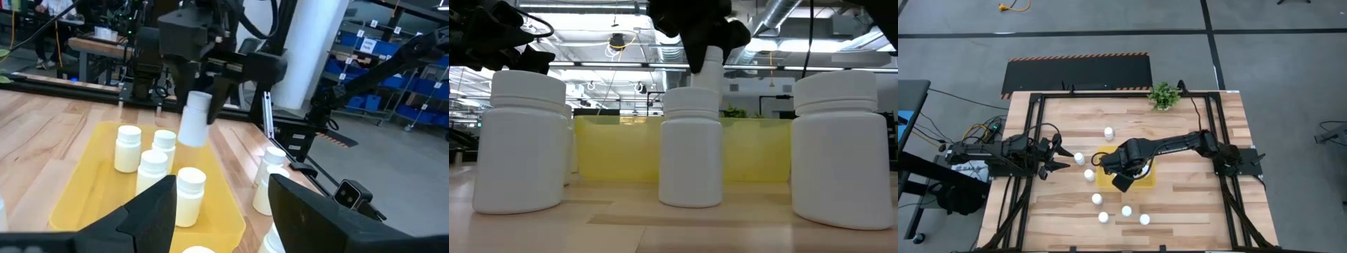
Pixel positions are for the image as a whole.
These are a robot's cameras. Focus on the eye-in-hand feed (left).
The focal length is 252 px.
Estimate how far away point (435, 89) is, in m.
4.299
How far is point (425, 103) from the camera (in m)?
4.398
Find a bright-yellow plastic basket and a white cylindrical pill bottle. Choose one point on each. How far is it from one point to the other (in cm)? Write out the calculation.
Bright-yellow plastic basket: pixel (85, 186), depth ~ 33.7 cm
White cylindrical pill bottle: pixel (195, 119), depth ~ 32.8 cm
Gap across the image ~ 17.3 cm
Depth gap = 33.7 - 32.8 = 0.9 cm
Straight-line distance = sqrt(gap across the image**2 + depth gap**2) = sqrt(17.3**2 + 0.9**2) = 17.3 cm
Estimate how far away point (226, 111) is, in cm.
81.5
